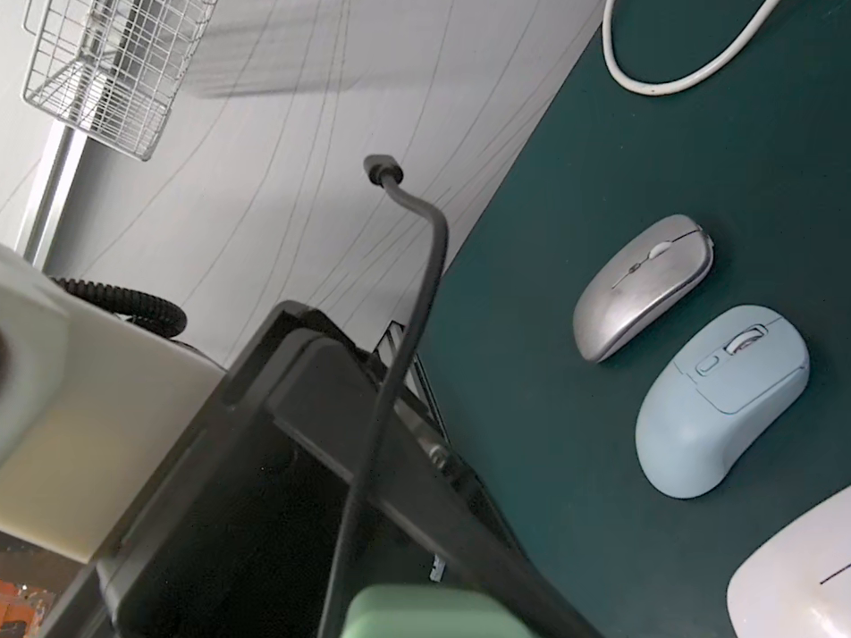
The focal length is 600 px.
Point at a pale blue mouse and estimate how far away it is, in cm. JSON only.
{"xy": [735, 376], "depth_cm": 31.3}
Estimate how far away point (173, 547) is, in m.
0.135
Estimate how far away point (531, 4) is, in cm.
59.4
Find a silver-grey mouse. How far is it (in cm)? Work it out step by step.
Location: (657, 268)
Edge pixels: (613, 256), (660, 314)
Span in the image = √((660 − 613)² + (314 − 256)²) = 75 px
Actual span ≈ 5.3 cm
Distance from the camera = focal length × actual span / span in the image = 600 × 5.3 / 75 = 42.4 cm
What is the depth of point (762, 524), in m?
0.308
